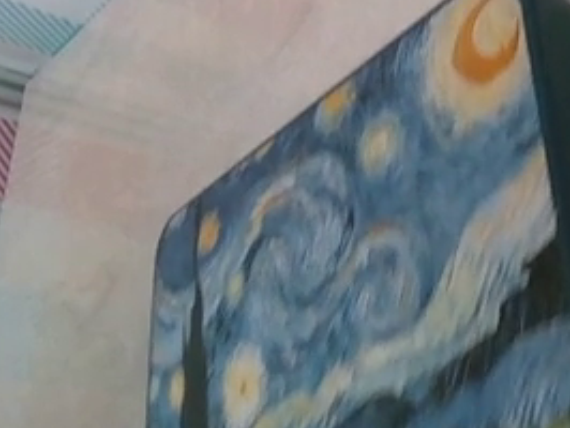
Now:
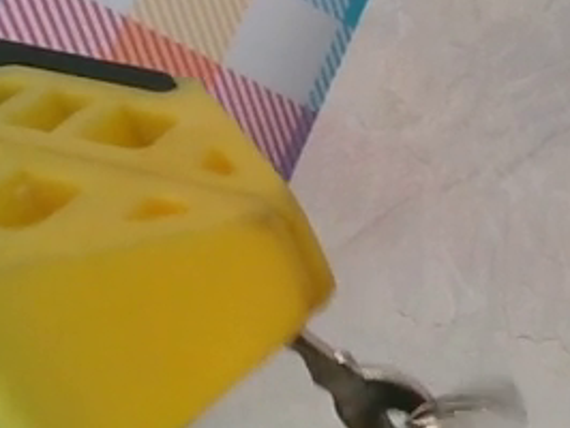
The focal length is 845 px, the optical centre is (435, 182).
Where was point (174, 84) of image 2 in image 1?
moved
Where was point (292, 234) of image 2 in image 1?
moved
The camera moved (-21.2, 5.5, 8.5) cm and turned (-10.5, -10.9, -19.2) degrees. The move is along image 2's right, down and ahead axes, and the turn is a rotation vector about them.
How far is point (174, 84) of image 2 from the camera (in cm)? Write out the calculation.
Match in image 1: it moved, so can't triangulate
Estimated depth ~ 11.8 cm
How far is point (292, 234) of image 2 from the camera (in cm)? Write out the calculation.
Match in image 1: it moved, so can't triangulate
Estimated depth ~ 9.2 cm
